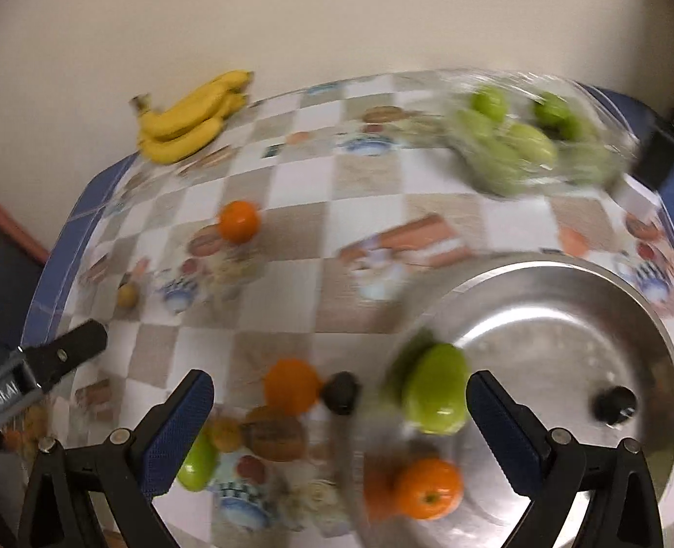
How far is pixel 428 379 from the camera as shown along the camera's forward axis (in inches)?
5.85

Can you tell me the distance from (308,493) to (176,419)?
13.2 cm

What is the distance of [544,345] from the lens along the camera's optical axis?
160 millimetres

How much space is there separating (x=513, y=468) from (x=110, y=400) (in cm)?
34.9

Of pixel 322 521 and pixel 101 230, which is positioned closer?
pixel 322 521

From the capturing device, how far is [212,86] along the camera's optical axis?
1.184ft

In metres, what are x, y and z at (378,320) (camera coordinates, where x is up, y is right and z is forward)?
(-0.032, 0.029, 0.204)

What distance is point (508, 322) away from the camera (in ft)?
0.566

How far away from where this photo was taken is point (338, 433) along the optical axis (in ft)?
0.569

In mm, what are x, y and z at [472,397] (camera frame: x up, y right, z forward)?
(-46, 51, 97)

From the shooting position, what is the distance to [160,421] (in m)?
0.068

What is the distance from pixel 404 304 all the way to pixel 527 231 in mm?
119

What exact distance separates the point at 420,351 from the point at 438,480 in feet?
0.251

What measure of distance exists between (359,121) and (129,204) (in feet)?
1.246

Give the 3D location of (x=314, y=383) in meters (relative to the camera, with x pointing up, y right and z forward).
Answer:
(-0.066, -0.014, 0.172)

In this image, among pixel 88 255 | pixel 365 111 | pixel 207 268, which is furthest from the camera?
pixel 88 255

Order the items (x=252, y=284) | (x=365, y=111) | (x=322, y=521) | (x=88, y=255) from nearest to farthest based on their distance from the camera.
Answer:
(x=322, y=521)
(x=252, y=284)
(x=365, y=111)
(x=88, y=255)

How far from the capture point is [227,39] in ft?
1.090

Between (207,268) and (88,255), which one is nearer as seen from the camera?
(207,268)

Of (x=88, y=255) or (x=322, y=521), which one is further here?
(x=88, y=255)

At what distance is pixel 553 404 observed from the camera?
141mm

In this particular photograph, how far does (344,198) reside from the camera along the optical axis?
10.41 inches

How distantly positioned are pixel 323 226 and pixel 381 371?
14.2 centimetres
